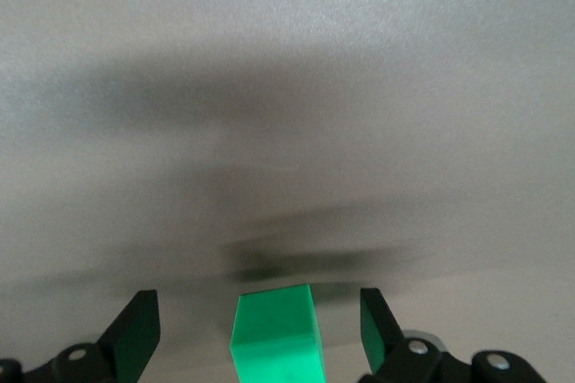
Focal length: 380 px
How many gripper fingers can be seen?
Two
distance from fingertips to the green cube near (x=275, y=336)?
The Euclidean distance from the gripper fingertips to the green cube near (x=275, y=336) is 1.7 centimeters.
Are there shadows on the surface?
Yes
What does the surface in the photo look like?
A plain, smooth greyish surface
